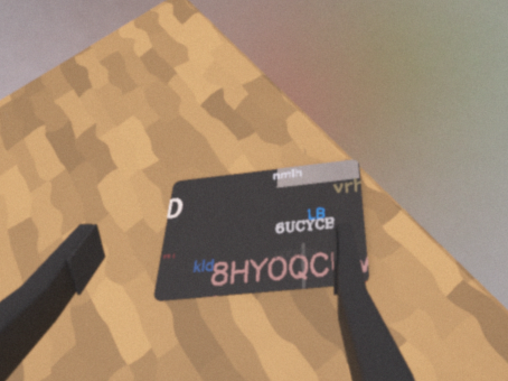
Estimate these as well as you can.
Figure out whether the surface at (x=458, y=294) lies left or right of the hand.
right
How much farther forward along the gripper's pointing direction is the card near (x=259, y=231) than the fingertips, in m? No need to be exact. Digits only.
0.05
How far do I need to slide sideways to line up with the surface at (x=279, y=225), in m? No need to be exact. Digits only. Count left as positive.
-0.01
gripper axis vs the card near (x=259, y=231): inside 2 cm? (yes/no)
no
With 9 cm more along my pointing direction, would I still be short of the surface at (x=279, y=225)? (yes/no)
no
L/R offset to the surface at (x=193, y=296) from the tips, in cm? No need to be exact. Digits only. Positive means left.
2
